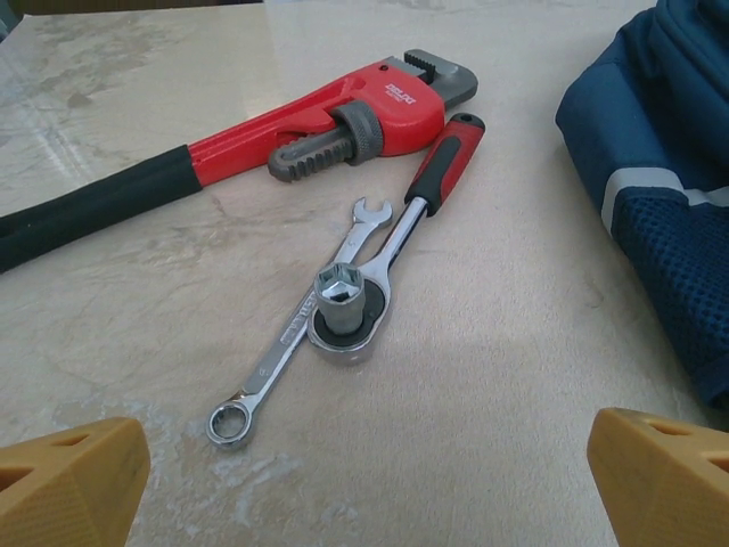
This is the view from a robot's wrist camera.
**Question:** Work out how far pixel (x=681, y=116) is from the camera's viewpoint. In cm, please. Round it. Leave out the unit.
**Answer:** 20

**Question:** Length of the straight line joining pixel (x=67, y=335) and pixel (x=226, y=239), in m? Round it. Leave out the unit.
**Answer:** 0.08

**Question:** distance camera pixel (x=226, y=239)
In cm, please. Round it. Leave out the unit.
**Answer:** 21

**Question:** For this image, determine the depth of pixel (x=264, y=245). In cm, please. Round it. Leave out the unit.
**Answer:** 20

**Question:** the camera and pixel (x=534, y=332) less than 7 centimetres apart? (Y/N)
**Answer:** N

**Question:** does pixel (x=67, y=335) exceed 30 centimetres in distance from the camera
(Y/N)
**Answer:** N

